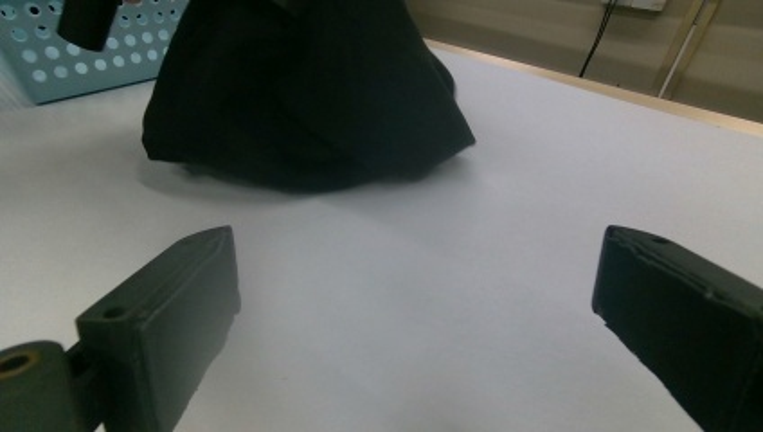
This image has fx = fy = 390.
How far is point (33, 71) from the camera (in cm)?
31.2
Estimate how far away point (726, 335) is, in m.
0.062
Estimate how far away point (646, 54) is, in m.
1.205
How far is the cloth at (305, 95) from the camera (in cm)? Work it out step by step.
Actual size ≈ 17.8 cm
Edges: (152, 95), (454, 95)
Size in pixels = 454 − 152 = 302 px
Distance = focal length × actual size / size in pixels = 390 × 17.8 / 302 = 23.0 cm
